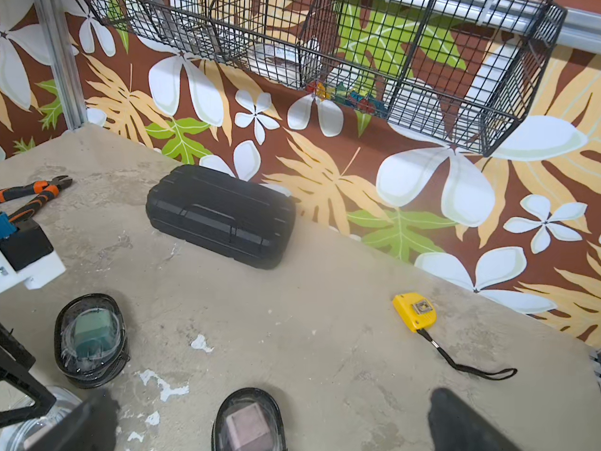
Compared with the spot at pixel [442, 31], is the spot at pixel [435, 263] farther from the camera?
yes

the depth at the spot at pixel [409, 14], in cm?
44.7cm

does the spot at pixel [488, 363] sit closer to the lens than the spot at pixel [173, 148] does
yes

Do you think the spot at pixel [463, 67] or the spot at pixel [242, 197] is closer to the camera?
the spot at pixel [463, 67]

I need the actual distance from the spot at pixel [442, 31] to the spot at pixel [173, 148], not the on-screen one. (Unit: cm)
56.4cm

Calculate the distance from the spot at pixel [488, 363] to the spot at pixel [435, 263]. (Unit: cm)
17.8cm

